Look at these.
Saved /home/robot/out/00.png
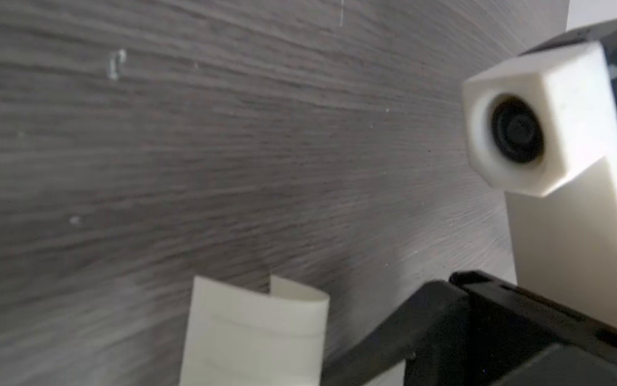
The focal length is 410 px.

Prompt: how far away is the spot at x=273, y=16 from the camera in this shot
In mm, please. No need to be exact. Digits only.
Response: 116

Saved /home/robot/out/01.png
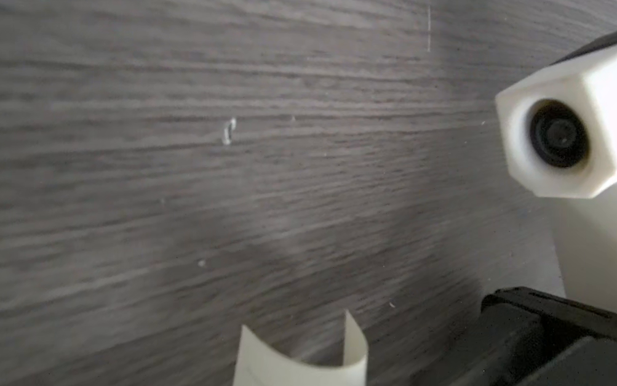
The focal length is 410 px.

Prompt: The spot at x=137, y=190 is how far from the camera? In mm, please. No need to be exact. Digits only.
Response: 82

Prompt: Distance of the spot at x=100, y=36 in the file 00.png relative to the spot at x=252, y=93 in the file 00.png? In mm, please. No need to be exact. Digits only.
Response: 39

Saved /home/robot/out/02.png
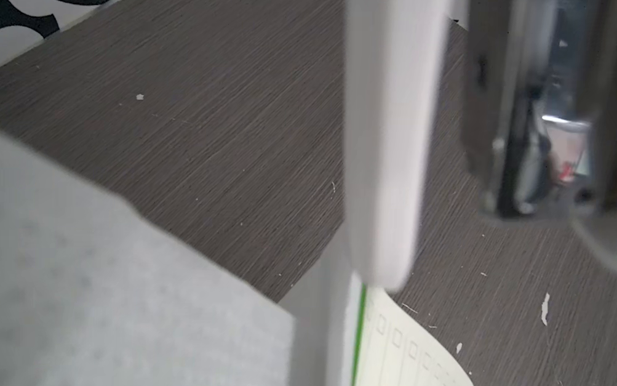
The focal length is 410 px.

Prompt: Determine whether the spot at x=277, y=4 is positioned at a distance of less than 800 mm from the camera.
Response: yes

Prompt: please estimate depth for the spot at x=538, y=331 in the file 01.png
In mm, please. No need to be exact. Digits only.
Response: 126

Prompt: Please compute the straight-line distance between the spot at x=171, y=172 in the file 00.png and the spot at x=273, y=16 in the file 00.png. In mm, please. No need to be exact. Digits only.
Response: 50

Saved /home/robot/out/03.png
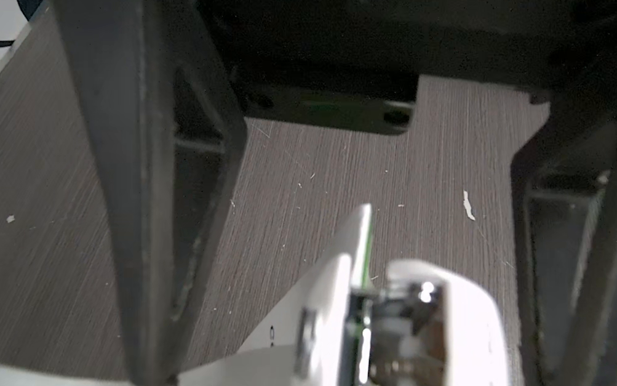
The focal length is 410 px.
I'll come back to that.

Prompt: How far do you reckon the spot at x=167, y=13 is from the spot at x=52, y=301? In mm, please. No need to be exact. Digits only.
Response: 378

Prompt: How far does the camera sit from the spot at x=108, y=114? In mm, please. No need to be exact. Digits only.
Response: 71

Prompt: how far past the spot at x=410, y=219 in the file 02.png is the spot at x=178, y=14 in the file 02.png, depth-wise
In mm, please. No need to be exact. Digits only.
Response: 459

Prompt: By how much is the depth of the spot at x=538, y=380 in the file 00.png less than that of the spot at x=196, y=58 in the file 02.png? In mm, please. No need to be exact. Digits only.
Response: 383

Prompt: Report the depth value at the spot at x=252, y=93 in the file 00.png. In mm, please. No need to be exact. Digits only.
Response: 111

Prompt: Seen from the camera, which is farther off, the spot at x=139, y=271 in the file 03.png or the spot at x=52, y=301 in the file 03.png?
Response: spot at x=52, y=301 in the file 03.png

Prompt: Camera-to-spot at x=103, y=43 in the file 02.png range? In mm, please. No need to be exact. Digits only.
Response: 464

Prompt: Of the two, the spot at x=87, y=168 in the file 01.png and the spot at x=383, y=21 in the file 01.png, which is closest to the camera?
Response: spot at x=87, y=168 in the file 01.png

